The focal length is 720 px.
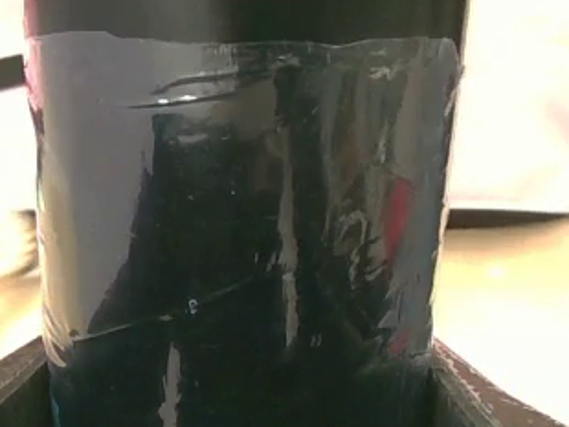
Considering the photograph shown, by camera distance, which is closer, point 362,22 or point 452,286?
point 362,22

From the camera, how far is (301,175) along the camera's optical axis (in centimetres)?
8.7

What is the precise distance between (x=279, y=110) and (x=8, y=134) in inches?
12.69

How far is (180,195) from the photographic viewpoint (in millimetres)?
87

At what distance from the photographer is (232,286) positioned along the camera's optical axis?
9.0cm

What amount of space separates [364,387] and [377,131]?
3.7 centimetres

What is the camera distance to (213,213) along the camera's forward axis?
0.287 feet

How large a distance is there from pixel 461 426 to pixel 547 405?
0.277 m

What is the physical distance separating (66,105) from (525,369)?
1.047 ft

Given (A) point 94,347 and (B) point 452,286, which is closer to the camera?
(A) point 94,347

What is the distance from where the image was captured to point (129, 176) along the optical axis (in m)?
0.089

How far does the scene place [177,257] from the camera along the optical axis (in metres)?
0.090

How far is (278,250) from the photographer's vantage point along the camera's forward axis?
9.0cm

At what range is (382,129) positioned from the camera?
0.091 metres

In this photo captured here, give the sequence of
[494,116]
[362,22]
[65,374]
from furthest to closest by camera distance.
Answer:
[494,116] → [65,374] → [362,22]

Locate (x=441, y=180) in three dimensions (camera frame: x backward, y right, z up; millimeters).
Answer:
(-106, 23, 5)

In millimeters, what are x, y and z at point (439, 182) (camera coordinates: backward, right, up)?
(-106, 23, 5)

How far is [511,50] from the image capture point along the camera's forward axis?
0.389 metres

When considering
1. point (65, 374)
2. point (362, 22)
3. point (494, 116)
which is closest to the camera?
point (362, 22)

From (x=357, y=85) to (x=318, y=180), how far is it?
12 millimetres

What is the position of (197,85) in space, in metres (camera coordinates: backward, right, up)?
(-0.083, -0.010, 0.015)
